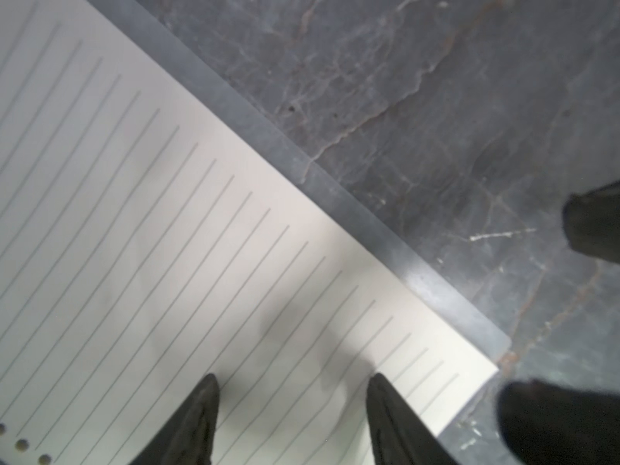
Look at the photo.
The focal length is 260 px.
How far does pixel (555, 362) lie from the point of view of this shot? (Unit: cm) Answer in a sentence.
Relative to the camera, pixel (555, 362) sits at a depth of 10.4 cm.

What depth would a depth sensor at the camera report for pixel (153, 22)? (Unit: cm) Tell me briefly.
Pixel (153, 22) appears at a camera distance of 8.6 cm.

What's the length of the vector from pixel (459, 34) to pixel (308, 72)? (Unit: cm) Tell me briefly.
The estimated distance from pixel (308, 72) to pixel (459, 34) is 5.3 cm.

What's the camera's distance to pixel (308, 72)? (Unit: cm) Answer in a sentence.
From the look of it, pixel (308, 72) is 9.1 cm from the camera.

